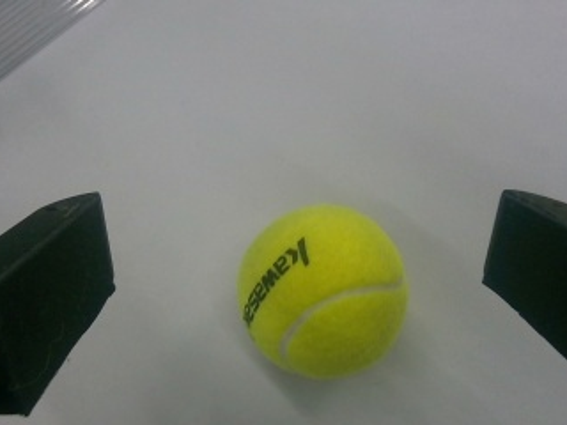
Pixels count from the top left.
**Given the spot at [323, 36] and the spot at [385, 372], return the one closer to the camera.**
spot at [385, 372]

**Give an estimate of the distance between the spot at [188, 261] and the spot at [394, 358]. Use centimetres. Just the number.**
11.1

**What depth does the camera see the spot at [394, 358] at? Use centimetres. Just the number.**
16.9

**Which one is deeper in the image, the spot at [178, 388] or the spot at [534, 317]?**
spot at [178, 388]

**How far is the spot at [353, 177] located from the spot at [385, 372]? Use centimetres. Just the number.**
9.8

